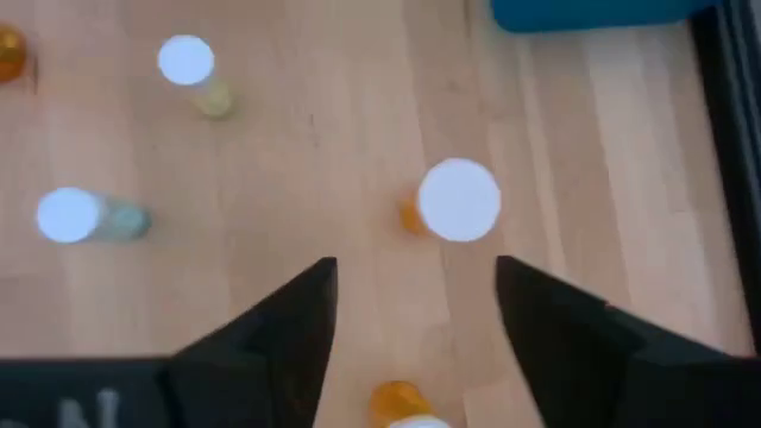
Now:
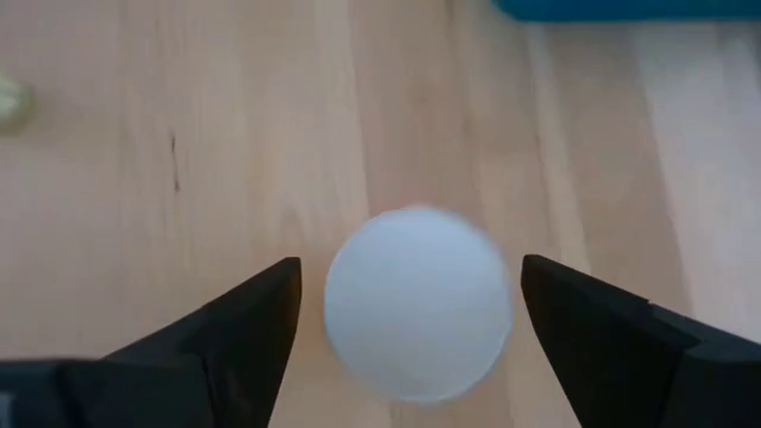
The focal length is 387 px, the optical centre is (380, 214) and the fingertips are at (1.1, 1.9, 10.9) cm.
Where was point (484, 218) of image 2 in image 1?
[492, 164]
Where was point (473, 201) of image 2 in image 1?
[485, 153]
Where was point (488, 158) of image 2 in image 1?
[493, 126]
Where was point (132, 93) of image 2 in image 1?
[286, 90]
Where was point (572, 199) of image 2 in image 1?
[545, 153]
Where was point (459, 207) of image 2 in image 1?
[477, 157]
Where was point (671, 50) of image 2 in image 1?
[607, 52]
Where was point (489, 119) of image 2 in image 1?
[493, 101]
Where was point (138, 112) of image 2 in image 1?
[290, 100]
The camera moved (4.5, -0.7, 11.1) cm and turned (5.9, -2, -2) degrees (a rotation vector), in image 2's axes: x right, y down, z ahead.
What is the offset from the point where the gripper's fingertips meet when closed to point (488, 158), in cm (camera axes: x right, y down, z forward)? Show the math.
Match in image 1: (493, 126)
Lens distortion: small
With the camera's turn undone = (493, 126) rotated by (-5.9, 2, 2) degrees = (508, 171)
Parallax in x = 508 - 488 = 20 px
Pixels from centre = 508 - 380 = 128 px
Depth = (focal length · move right - pixels from centre · move ahead) / parallax = (387 · 4.5 - 128 · 11.1) / 20 = (1741.5 - 1420.8) / 20 = 320.7 / 20 = 16.0 cm
Right of the camera = (x - centre x) · depth / focal length = (488 - 380) · 16.0 / 387 = 4.5 cm
Down from the camera = (y - centre y) · depth / focal length = (158 - 214) · 16.0 / 387 = -2.3 cm
From the fingertips = (right, down, depth) - fingertips = (4.5, -2.3, 16.0) - (1.1, 1.9, 10.9) = (3.4, -4.2, 5.1) cm
Between the fingers? no
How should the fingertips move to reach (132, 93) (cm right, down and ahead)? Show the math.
Match in image 1: (286, 90)
Lens distortion: small
With the camera's turn undone = (286, 90) rotated by (-5.9, 2, 2) degrees = (306, 131)
Parallax in x = 306 - 132 = 174 px
Pixels from centre = 306 - 380 = -74 px
Depth = (focal length · move right - pixels from centre · move ahead) / parallax = (387 · 4.5 - (-74) · 11.1) / 174 = (1741.5 - (-821.4)) / 174 = 2562.9 / 174 = 14.7 cm
Right of the camera = (x - centre x) · depth / focal length = (132 - 380) · 14.7 / 387 = -9.4 cm
Down from the camera = (y - centre y) · depth / focal length = (93 - 214) · 14.7 / 387 = -4.6 cm
From the fingertips = (right, down, depth) - fingertips = (-9.4, -4.6, 14.7) - (1.1, 1.9, 10.9) = (-10.5, -6.5, 3.8) cm
Between the fingers? no
